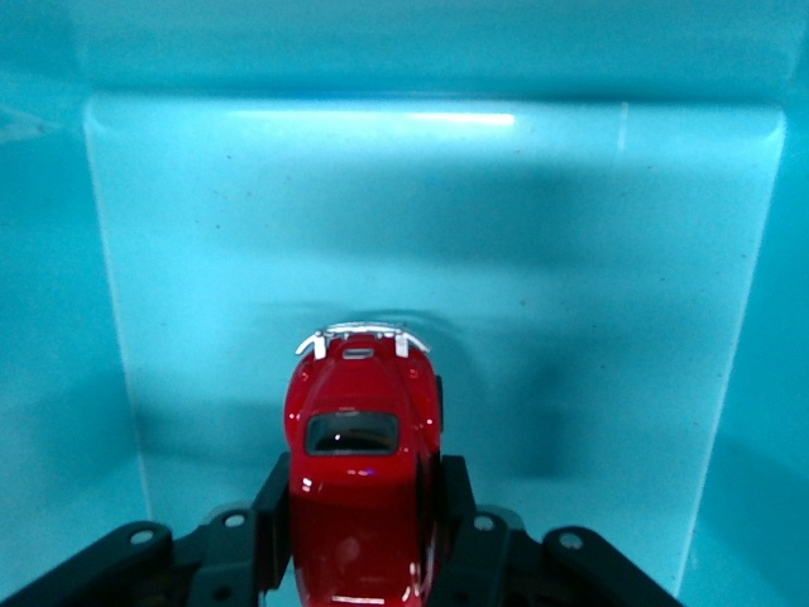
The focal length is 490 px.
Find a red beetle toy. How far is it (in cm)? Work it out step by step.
Location: (363, 416)
Endpoints: (291, 464), (437, 464)
Size in the image = 437 - 291 = 146 px
Real size ≈ 4.0 cm
Distance = focal length × real size / size in the image = 490 × 4.0 / 146 = 13.4 cm
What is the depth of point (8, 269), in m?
0.134
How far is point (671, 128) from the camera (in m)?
0.147
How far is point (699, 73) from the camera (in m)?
0.139
